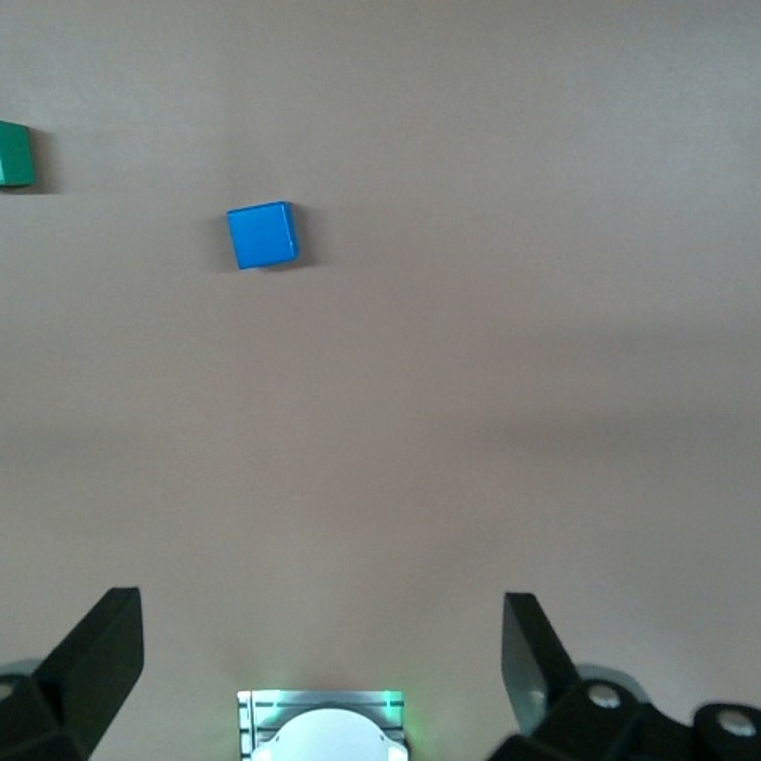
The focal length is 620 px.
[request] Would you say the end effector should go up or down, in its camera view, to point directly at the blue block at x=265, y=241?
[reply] up
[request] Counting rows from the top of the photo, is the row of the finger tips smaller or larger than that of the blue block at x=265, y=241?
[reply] larger
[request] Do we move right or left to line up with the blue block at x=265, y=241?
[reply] left
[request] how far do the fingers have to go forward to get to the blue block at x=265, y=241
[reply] ~37.5 centimetres
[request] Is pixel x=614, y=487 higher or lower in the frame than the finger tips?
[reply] higher
